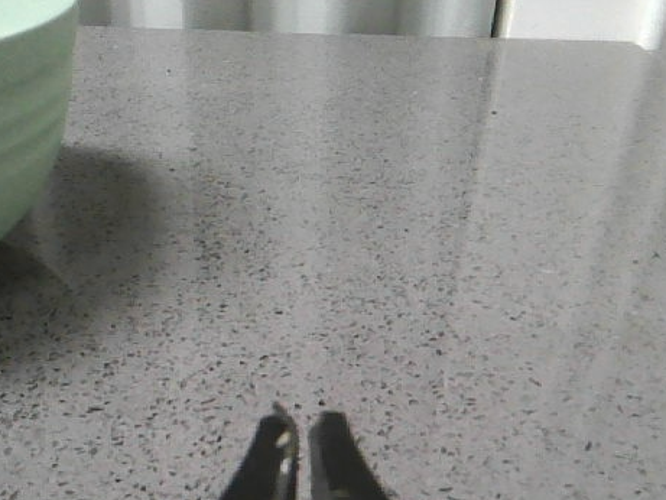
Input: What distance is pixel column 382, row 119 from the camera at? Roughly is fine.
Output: 43 cm.
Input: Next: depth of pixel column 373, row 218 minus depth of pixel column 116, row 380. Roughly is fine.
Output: 10 cm.
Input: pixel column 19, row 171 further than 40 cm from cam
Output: No.
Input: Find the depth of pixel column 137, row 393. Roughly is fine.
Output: 21 cm.
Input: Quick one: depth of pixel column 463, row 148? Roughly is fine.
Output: 40 cm.
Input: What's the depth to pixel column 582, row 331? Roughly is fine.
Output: 25 cm.
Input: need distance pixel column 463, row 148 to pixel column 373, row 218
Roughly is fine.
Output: 11 cm.
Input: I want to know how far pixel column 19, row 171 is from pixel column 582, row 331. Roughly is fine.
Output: 19 cm.
